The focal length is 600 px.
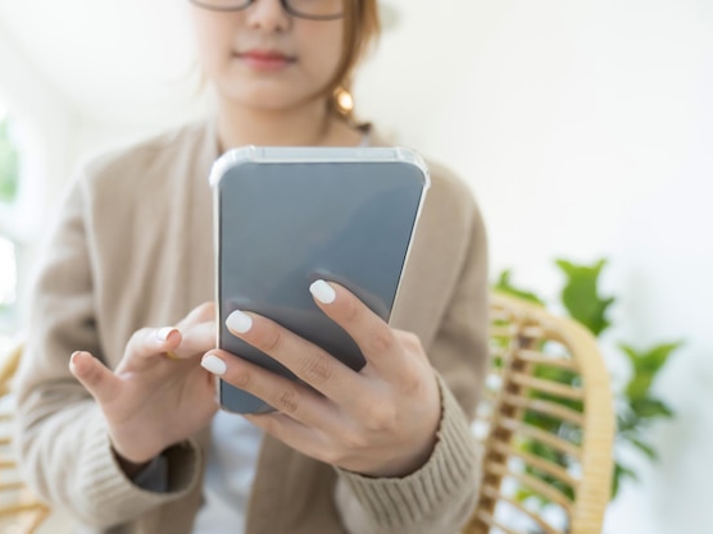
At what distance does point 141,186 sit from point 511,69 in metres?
1.60

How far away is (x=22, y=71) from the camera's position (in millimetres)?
2565

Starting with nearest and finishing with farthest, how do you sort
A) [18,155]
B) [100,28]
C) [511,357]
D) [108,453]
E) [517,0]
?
[108,453] → [511,357] → [517,0] → [100,28] → [18,155]

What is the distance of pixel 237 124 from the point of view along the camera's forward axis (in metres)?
0.63

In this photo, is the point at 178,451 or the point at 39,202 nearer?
the point at 178,451

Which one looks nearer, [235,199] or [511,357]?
[235,199]

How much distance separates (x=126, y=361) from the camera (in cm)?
36

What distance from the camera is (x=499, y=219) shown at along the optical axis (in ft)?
6.47

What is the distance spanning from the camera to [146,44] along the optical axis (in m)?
2.41

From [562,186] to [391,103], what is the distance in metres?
1.63

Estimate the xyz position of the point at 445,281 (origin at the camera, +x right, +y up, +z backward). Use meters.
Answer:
(0.09, -0.01, -0.60)

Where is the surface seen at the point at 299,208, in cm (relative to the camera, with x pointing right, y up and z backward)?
(-2, 2, -24)

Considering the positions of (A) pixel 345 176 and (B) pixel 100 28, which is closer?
(A) pixel 345 176

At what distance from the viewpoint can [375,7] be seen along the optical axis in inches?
23.4

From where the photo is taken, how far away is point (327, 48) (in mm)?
549

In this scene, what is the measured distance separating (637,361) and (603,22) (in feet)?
2.58

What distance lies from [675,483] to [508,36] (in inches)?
58.9

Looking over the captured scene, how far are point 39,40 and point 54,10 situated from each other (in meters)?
0.31

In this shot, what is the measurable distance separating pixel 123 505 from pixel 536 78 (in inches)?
62.9

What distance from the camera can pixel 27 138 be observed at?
295cm

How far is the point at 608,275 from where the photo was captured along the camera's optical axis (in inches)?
48.5

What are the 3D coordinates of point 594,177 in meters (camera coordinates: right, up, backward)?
(0.51, 0.19, -1.30)

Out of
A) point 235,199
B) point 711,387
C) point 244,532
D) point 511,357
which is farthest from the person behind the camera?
point 711,387
